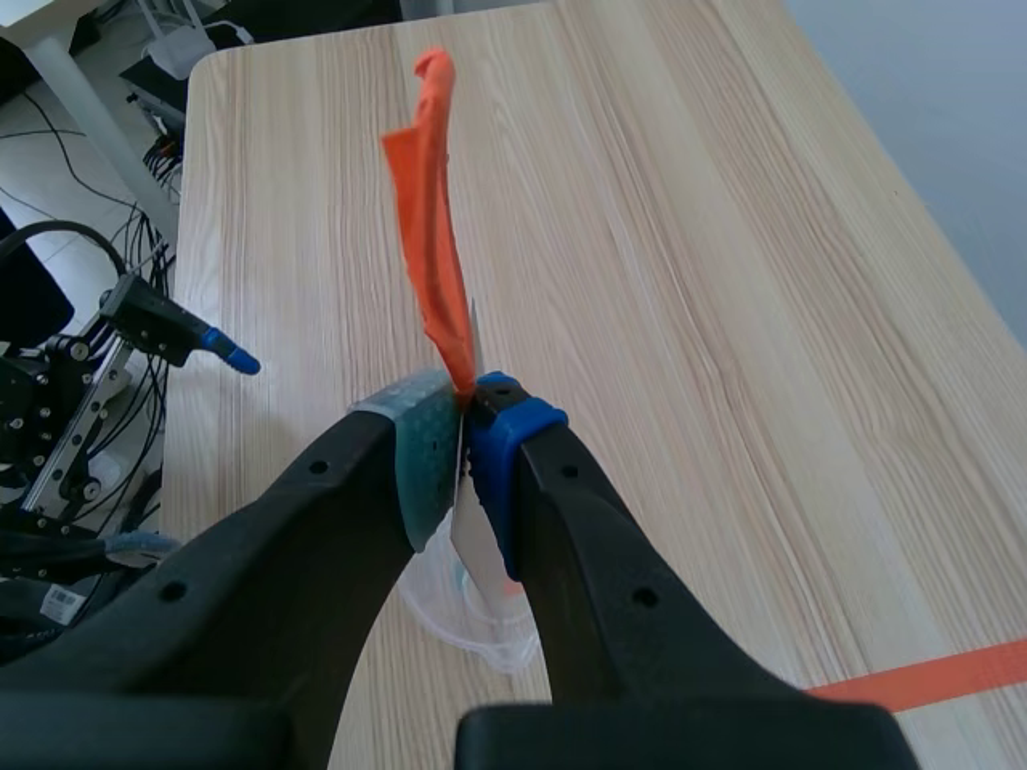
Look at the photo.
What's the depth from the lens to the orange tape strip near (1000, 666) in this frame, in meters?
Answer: 0.35 meters.
